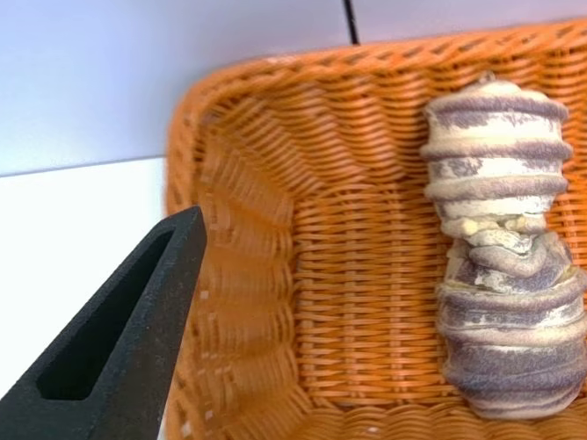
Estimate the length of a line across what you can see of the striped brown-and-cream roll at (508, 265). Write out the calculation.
Actual size ≈ 15.0 cm
Edges: (491, 77), (523, 419)
Size in the image = √((523 − 491)² + (419 − 77)²) = 343 px
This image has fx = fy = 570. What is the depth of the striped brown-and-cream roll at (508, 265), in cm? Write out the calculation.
Depth = focal length × actual size ÷ size in the image = 570 × 15.0 ÷ 343 = 24.9 cm
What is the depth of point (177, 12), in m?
0.23
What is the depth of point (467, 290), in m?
0.25
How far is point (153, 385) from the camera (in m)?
0.09
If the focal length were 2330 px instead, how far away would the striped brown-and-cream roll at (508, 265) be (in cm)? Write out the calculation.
Depth = focal length × actual size ÷ size in the image = 2330 × 15.0 ÷ 343 = 101.9 cm
